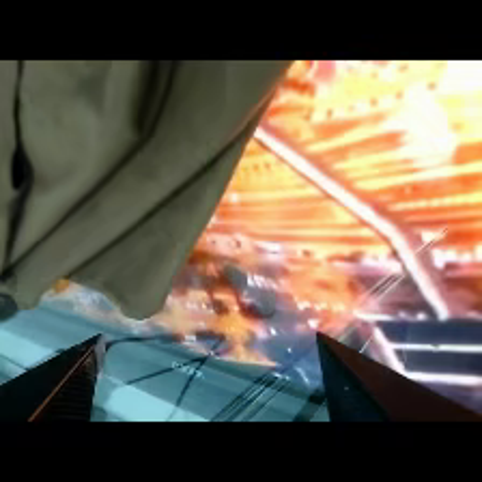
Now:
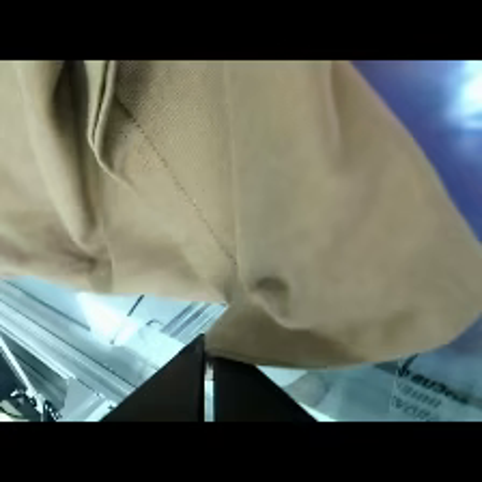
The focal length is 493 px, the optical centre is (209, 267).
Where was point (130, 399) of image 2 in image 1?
on the gripper
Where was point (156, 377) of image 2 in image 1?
on the gripper
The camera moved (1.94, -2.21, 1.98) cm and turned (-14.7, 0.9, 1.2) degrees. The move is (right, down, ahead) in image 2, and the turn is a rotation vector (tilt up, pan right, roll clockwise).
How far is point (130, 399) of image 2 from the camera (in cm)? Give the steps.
In image 1: it moves with the camera, so can't triangulate
Depth by eye ≈ 13.7 cm
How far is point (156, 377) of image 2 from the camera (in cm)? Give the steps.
In image 1: it moves with the camera, so can't triangulate
Depth by eye ≈ 15.2 cm
